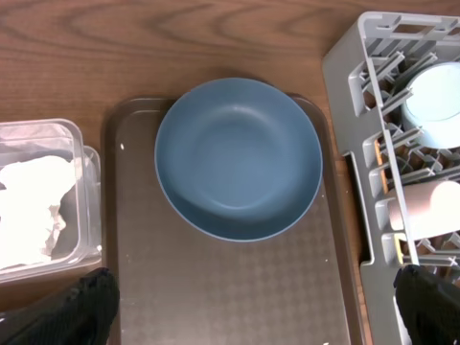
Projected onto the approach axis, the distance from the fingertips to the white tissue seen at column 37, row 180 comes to 0.220 meters.
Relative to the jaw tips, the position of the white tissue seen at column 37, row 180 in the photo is higher.
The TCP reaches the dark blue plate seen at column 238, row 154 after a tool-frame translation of 0.022 meters to the left, 0.089 meters down and 0.314 meters forward.
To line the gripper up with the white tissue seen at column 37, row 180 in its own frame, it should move 0.230 meters to the left and 0.079 meters down.
